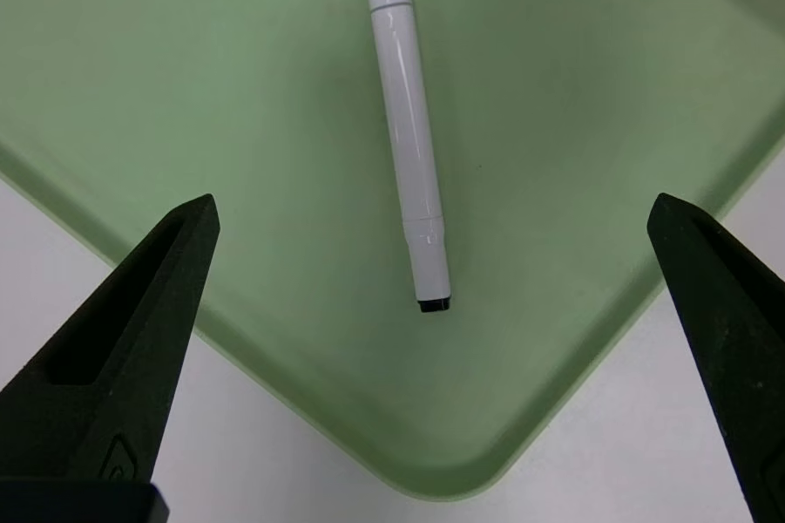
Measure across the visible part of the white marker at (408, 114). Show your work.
Physical size: about 1.6 cm
Edges: (386, 118), (427, 112)
Size in pixels = sqrt((427 - 386)^2 + (118 - 112)^2) = 41 px
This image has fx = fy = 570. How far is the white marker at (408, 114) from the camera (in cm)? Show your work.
Distance = focal length * physical size / size in pixels = 570 * 1.6 / 41 = 22.2 cm
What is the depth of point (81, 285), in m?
0.259
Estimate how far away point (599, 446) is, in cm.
22.8
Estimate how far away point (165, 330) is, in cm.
9.0
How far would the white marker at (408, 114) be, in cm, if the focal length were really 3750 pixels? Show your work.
Distance = focal length * physical size / size in pixels = 3750 * 1.6 / 41 = 146.3 cm
